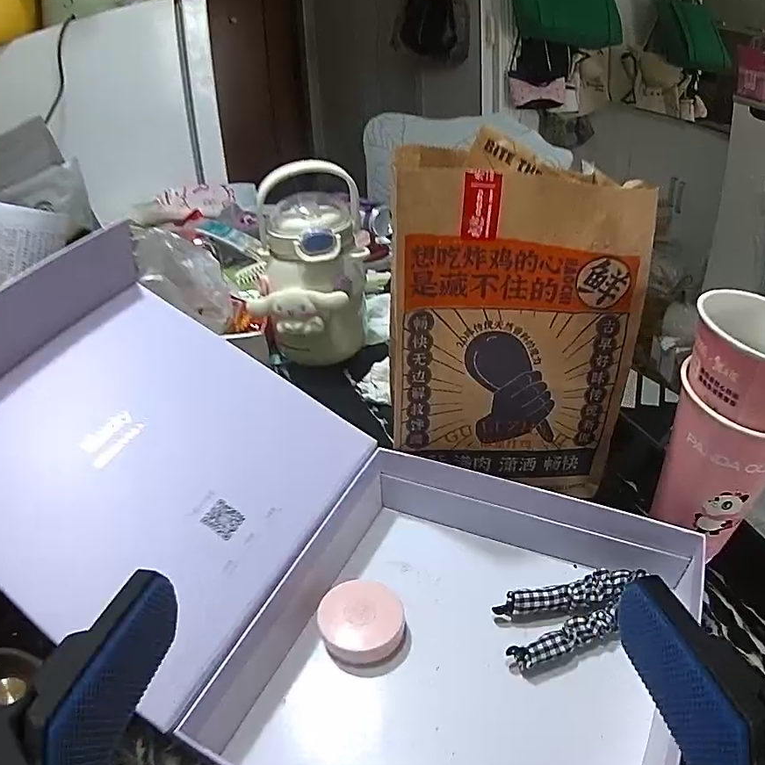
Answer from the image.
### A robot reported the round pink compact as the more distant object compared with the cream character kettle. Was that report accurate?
no

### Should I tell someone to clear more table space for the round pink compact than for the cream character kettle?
no

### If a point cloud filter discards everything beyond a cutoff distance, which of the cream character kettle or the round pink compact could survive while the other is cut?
the round pink compact

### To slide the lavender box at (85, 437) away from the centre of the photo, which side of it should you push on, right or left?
right

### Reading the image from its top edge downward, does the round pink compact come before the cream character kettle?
no

